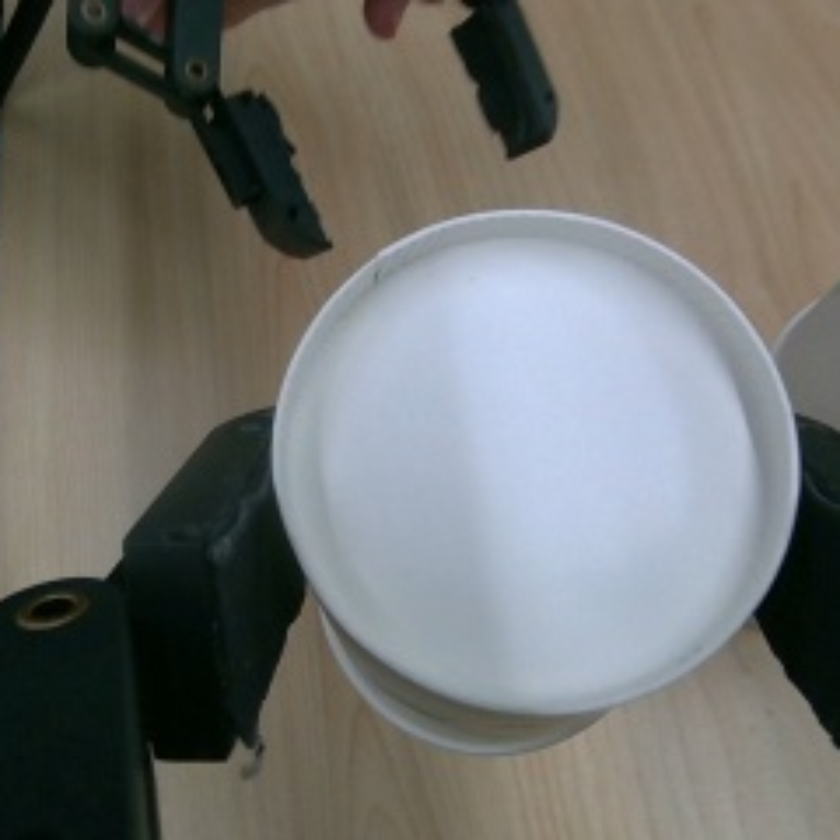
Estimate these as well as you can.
For the white paper cup seen at (x=540, y=470), is its width over 7 centimeters? (Y/N) N.
Estimate how far from the lens the white paper cup seen at (x=540, y=470) is. Tell me briefly. 8.3 centimeters.
